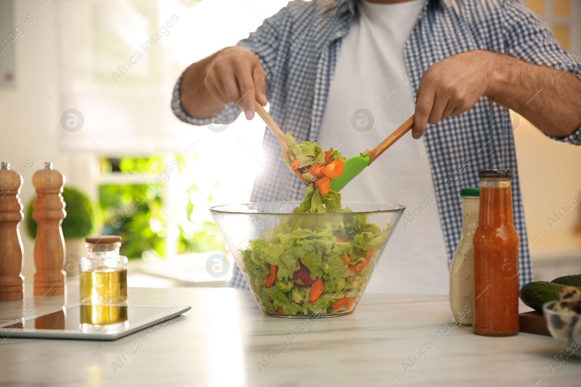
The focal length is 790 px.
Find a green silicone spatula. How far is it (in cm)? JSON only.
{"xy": [369, 157], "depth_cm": 113.5}
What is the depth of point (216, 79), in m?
1.312
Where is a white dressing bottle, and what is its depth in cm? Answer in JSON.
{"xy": [464, 261], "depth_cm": 98.9}
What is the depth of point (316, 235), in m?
1.015
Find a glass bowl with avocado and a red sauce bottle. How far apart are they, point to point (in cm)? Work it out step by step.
Glass bowl with avocado: at (308, 241), depth ≈ 101.1 cm
Red sauce bottle: at (496, 258), depth ≈ 93.9 cm
Gap across the image ≈ 22.1 cm
Depth gap = 101.1 - 93.9 = 7.2 cm
Distance = √(gap across the image² + depth gap²) = √(22.1² + 7.2²) = 23.2 cm
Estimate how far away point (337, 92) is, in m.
1.561
